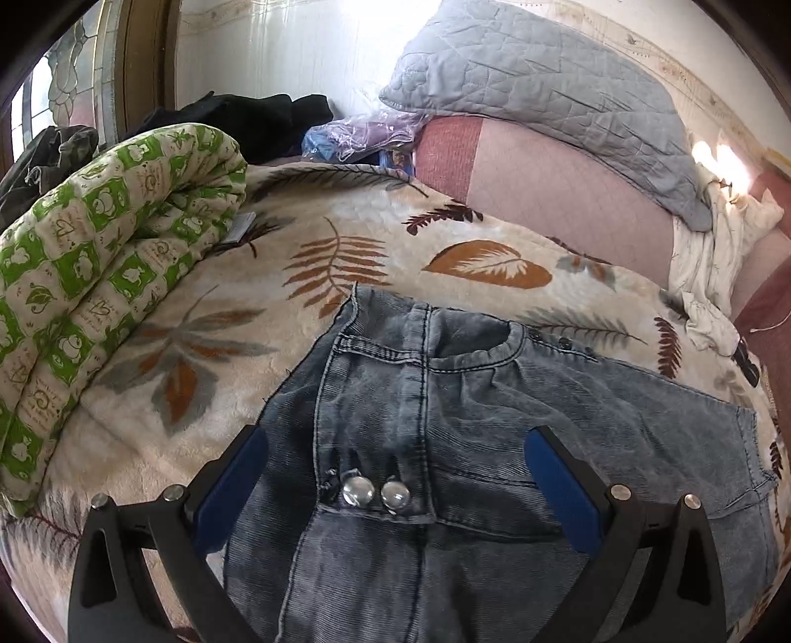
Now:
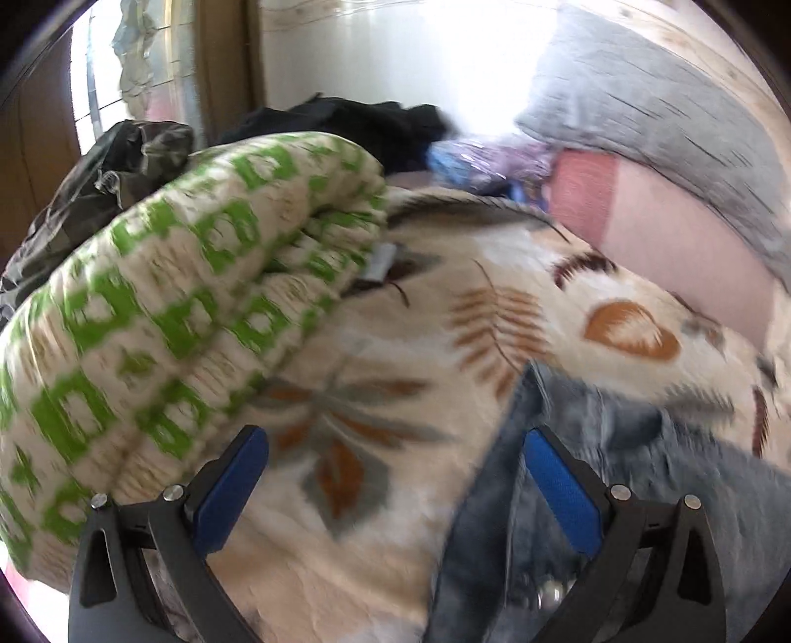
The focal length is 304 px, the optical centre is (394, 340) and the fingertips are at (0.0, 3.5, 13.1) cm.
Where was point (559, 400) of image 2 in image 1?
[380, 314]
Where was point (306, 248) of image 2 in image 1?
[173, 216]
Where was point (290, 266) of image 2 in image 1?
[160, 232]
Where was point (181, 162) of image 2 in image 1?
[84, 156]
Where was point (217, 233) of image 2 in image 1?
[100, 202]
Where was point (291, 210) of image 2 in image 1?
[157, 183]
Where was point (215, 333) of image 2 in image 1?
[98, 283]
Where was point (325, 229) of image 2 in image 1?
[190, 202]
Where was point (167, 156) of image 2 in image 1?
[75, 152]
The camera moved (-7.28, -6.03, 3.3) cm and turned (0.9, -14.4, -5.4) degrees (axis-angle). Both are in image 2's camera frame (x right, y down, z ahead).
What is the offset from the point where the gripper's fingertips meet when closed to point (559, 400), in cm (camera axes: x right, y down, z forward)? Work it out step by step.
In image 1: (380, 314)
Lens distortion: too large to triangulate
Depth ~ 20.3 cm
Right of the camera ~ 12.5 cm
Down from the camera ~ 4.6 cm
From the fingertips = (right, down, depth) - fingertips = (12.5, 4.6, 20.3) - (0.0, 3.5, 13.1) = (12.5, 1.1, 7.2) cm
Between the fingers? no
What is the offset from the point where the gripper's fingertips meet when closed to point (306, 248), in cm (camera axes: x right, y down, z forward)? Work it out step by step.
In image 1: (173, 216)
Lens distortion: too large to triangulate
Depth ~ 24.5 cm
Right of the camera ~ -7.5 cm
Down from the camera ~ -8.0 cm
From the fingertips = (right, down, depth) - fingertips = (-7.5, -8.0, 24.5) - (0.0, 3.5, 13.1) = (-7.5, -11.5, 11.4) cm
Between the fingers? no
